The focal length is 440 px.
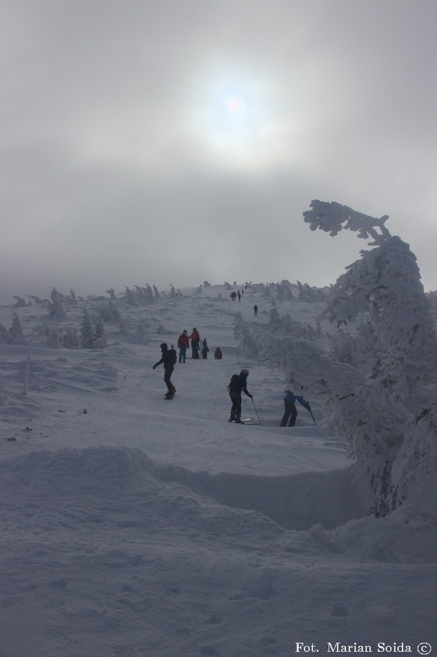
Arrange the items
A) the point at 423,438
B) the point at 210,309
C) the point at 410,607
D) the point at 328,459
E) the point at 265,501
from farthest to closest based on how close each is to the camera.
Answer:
the point at 210,309, the point at 328,459, the point at 265,501, the point at 423,438, the point at 410,607

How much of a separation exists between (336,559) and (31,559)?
2.53 meters

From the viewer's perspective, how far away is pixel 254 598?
307 cm

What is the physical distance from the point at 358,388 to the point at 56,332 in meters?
23.5

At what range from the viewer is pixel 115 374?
16388 mm

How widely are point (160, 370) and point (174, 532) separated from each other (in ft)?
51.8

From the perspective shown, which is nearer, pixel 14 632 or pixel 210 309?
pixel 14 632

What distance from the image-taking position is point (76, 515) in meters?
4.13

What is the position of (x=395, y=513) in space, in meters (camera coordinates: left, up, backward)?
(-1.78, -1.86, -4.38)

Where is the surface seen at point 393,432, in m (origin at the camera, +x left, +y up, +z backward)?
(-2.14, -1.27, -5.31)

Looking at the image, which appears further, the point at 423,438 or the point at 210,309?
the point at 210,309

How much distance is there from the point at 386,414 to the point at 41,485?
4.05 metres

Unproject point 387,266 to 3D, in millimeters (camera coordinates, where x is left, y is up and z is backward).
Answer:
(-1760, 641, -4540)

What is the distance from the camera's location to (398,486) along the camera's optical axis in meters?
4.62

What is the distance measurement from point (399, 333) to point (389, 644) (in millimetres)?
2811

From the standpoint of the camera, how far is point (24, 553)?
3312 millimetres

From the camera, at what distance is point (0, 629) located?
2.51m

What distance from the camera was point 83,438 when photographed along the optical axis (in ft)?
23.8

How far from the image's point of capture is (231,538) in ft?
13.2

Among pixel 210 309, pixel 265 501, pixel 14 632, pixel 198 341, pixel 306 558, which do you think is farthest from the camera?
pixel 210 309

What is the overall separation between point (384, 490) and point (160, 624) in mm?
3472

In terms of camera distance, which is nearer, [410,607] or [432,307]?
[410,607]

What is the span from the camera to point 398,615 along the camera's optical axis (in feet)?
9.52
